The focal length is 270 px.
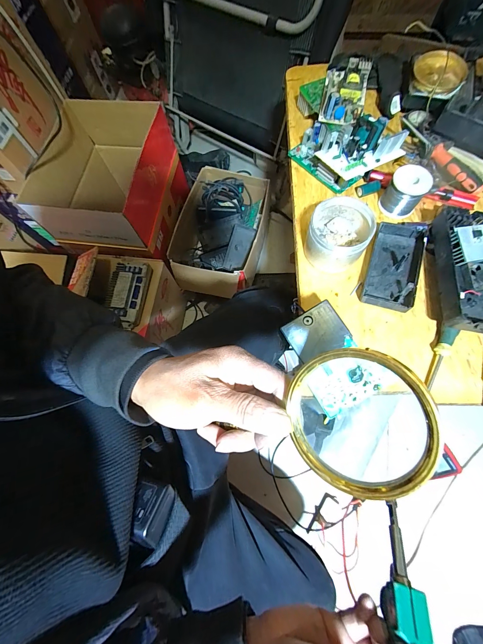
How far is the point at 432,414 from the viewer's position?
0.473ft

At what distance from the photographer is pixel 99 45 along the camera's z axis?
1079 millimetres

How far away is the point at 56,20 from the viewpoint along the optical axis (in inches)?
37.25

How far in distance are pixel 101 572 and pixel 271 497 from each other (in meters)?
0.66

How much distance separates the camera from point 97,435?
28.7 cm

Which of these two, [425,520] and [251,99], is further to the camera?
[251,99]

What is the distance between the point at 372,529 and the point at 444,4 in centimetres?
157.6

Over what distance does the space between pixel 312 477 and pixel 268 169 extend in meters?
1.17

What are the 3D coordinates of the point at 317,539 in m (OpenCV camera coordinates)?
(0.195, 0.558, 0.685)

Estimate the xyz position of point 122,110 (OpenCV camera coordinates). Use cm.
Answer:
(-32.7, -58.2, 73.4)

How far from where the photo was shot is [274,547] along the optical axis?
482 mm

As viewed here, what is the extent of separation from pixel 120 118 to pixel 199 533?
100.9cm

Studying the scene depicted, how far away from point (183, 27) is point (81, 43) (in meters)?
0.55

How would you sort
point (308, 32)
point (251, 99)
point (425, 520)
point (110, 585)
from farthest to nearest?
point (251, 99)
point (425, 520)
point (308, 32)
point (110, 585)

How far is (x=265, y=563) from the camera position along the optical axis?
455 mm

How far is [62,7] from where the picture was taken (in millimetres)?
934

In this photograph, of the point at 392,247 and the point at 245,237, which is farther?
the point at 245,237

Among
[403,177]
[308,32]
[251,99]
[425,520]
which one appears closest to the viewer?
[403,177]

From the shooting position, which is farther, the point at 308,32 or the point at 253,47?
the point at 253,47

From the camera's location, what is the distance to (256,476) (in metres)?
0.81

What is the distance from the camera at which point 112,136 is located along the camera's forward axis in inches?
32.33

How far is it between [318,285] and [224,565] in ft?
1.53

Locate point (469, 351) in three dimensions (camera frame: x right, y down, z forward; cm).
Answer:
(29.8, 3.8, 34.8)
